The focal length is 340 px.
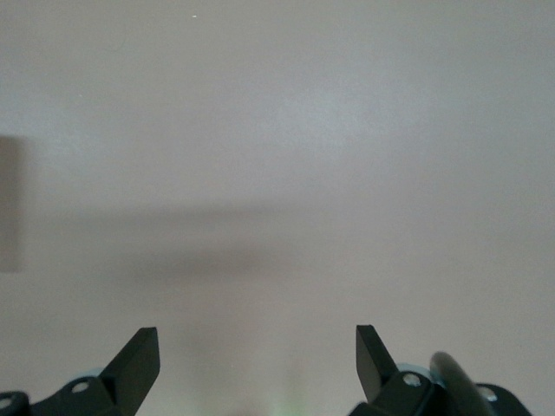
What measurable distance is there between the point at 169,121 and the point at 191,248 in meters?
0.235

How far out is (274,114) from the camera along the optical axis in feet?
1.955

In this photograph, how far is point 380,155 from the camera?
0.605 m

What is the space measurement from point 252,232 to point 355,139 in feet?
0.825

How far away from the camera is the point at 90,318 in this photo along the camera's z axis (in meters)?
0.655

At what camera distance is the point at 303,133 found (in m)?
0.600

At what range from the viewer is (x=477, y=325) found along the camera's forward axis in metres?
0.652

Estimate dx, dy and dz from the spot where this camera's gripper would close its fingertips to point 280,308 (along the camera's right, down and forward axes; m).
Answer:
(0.012, 0.132, 0.486)

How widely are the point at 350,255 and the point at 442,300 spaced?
20.3 cm

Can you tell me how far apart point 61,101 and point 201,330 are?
0.496m

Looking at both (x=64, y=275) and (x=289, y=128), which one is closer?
(x=289, y=128)

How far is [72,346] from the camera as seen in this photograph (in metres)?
0.664

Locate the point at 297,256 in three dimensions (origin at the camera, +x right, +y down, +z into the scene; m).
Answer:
(0.034, 0.088, 0.634)

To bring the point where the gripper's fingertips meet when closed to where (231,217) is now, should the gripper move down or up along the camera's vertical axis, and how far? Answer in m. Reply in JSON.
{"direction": "up", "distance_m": 0.044}

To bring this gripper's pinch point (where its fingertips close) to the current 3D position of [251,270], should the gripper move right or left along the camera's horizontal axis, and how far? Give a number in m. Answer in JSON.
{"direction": "left", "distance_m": 0.042}

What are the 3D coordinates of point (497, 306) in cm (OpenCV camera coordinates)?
(42.3, 18.9, 64.6)

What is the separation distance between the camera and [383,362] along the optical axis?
0.116m

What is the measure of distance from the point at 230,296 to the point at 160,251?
157 mm

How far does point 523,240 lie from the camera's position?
2.055 ft

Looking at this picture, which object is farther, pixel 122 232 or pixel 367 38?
pixel 122 232

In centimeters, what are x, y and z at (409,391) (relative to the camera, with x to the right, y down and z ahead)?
(3.9, 5.4, 9.9)

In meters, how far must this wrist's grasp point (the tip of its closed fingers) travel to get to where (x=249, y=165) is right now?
0.469

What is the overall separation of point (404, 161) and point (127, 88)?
20.14 inches

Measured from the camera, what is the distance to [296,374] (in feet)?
2.200

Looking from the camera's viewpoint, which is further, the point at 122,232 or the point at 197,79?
the point at 122,232
